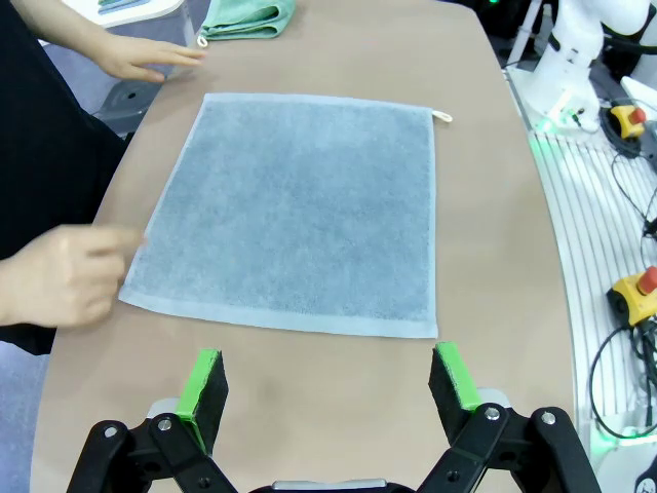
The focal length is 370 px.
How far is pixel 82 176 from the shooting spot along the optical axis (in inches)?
16.89

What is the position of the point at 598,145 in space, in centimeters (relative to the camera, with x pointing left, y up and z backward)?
(-64.8, 25.6, -69.4)

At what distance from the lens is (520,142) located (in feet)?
1.614

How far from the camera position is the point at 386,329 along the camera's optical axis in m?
0.365

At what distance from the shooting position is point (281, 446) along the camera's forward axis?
1.022 feet

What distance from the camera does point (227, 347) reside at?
35.5 cm

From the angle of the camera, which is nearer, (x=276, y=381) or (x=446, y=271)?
(x=276, y=381)

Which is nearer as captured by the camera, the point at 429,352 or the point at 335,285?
the point at 429,352

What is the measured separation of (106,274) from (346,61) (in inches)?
19.43

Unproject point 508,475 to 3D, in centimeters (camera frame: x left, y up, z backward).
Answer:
(-17.9, -21.9, -29.1)

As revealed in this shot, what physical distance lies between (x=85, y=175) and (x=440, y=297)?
484 mm

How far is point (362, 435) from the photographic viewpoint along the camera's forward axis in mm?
317

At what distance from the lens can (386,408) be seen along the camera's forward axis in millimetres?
329

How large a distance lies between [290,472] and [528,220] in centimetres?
39.9

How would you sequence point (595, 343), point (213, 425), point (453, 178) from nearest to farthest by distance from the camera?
point (213, 425) < point (453, 178) < point (595, 343)

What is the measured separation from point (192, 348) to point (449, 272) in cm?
28.3

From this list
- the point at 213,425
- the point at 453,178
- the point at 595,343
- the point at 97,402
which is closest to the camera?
the point at 213,425

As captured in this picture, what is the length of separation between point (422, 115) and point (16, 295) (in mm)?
549

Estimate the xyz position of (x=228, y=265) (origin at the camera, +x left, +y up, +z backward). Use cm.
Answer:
(10.7, -1.3, -39.5)

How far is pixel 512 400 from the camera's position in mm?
328

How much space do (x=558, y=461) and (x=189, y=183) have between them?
467 millimetres

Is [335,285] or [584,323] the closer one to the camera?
[335,285]

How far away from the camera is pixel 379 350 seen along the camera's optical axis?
35.5 centimetres
